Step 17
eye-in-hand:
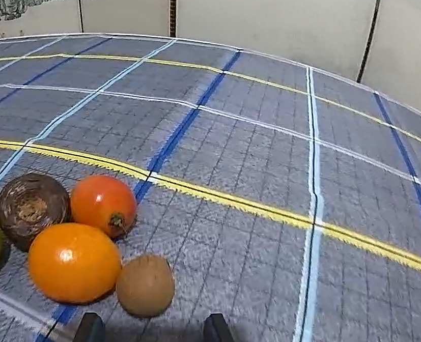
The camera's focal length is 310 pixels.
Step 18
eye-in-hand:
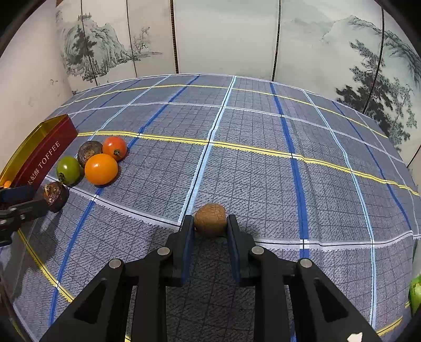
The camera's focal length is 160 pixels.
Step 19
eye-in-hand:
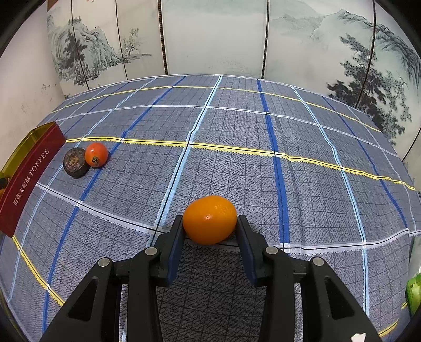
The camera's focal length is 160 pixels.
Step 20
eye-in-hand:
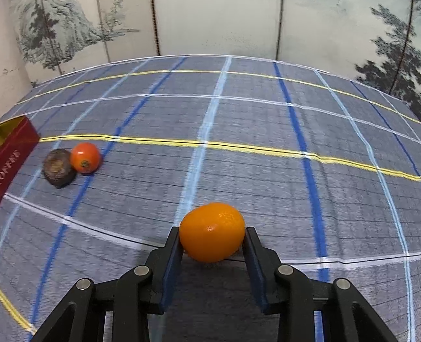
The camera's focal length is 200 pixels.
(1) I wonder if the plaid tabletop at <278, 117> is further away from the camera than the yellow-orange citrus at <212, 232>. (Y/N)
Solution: Y
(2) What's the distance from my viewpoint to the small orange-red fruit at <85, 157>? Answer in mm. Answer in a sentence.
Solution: Measured from the camera, the small orange-red fruit at <85, 157> is 161 millimeters away.
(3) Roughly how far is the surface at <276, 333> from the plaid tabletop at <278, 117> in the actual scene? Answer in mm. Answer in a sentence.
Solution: The distance of the surface at <276, 333> from the plaid tabletop at <278, 117> is about 225 millimeters.
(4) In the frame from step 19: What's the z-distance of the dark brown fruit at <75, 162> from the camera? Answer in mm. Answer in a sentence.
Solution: The camera sees the dark brown fruit at <75, 162> at a depth of 153 millimeters.
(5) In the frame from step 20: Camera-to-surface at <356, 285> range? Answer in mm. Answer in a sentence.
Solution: The z-distance from the camera to the surface at <356, 285> is 96 millimeters.
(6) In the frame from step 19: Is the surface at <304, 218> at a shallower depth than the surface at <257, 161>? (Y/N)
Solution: Y
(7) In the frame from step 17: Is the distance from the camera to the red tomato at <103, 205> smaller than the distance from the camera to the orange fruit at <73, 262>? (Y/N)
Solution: N
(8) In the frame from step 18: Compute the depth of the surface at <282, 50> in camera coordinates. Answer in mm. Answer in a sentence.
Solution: The surface at <282, 50> sits 503 millimeters from the camera.
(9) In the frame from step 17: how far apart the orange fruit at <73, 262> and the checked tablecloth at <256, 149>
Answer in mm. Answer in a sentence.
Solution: The real-world distance between the orange fruit at <73, 262> and the checked tablecloth at <256, 149> is approximately 161 millimeters.
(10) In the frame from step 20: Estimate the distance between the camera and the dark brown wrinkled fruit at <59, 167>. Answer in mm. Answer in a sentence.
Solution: The dark brown wrinkled fruit at <59, 167> is at a depth of 157 millimeters.
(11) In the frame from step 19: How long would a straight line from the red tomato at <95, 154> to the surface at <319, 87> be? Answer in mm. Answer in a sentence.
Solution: Going straight from the red tomato at <95, 154> to the surface at <319, 87> covers 841 millimeters.
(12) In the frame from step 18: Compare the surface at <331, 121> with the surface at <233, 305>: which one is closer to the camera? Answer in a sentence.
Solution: In the comparison between the surface at <331, 121> and the surface at <233, 305>, the closer to the camera is the surface at <233, 305>.
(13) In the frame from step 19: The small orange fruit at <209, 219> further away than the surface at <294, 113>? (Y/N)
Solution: N
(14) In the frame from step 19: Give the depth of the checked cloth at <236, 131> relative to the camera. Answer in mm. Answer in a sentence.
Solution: The distance from the camera to the checked cloth at <236, 131> comes out to 208 millimeters.
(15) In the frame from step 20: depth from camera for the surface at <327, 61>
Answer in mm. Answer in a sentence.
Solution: In camera coordinates, the surface at <327, 61> has a depth of 583 millimeters.
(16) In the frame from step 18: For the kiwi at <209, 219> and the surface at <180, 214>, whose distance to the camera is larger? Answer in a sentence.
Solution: Of the kiwi at <209, 219> and the surface at <180, 214>, the camera is farther from the surface at <180, 214>.
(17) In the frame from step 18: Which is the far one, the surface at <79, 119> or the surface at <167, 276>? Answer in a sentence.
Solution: From the camera's viewpoint, the farther of the surface at <79, 119> and the surface at <167, 276> is the surface at <79, 119>.
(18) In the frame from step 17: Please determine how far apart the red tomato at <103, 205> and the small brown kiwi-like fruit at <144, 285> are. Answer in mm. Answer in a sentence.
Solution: The red tomato at <103, 205> and the small brown kiwi-like fruit at <144, 285> are 45 millimeters apart.
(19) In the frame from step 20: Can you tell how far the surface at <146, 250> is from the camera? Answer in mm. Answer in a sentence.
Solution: The range from the camera to the surface at <146, 250> is 126 millimeters.
